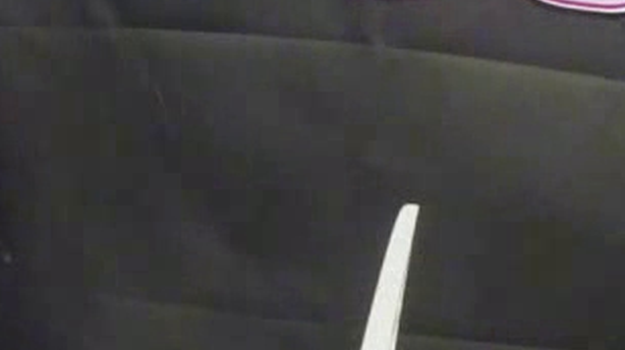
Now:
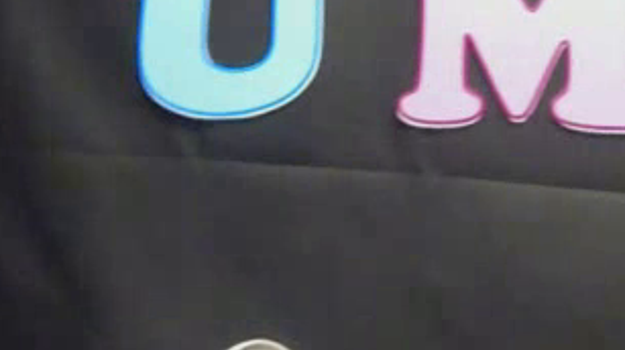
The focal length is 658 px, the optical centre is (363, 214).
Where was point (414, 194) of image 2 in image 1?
[362, 67]
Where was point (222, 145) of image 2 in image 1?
[144, 14]
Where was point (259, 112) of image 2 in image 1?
out of view
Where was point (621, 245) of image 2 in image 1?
[593, 137]
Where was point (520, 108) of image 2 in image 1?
out of view
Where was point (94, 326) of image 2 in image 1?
out of view
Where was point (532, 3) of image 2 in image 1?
out of view
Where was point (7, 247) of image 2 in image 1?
out of view
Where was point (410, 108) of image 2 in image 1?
out of view
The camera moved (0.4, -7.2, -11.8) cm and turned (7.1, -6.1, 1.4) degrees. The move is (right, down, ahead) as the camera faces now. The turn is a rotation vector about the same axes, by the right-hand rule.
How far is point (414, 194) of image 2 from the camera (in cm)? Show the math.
In image 1: (362, 67)
Lens distortion: too large to triangulate
Depth ≈ 91.8 cm
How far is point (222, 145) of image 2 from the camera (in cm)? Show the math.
In image 1: (144, 14)
Lens distortion: too large to triangulate
Depth ≈ 95.2 cm
